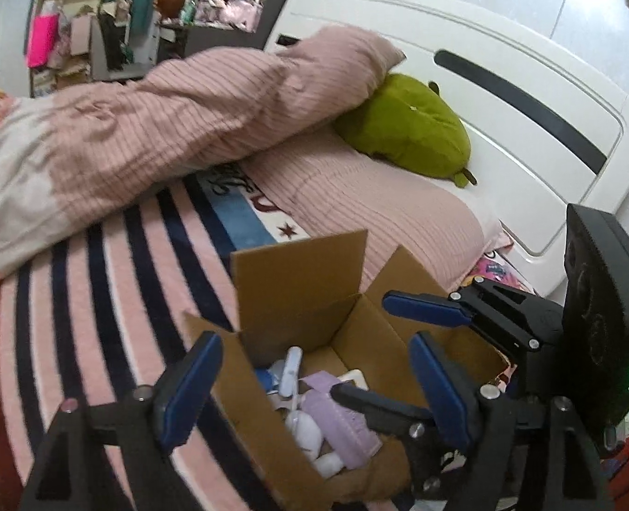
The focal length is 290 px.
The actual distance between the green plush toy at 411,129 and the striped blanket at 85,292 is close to 65 cm.
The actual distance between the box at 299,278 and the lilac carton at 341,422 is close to 14 cm.
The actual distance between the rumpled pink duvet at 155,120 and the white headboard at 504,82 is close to 75 cm.
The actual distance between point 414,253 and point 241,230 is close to 28 cm.
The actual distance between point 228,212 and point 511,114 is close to 68 cm.
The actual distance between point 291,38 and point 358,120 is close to 78 cm.
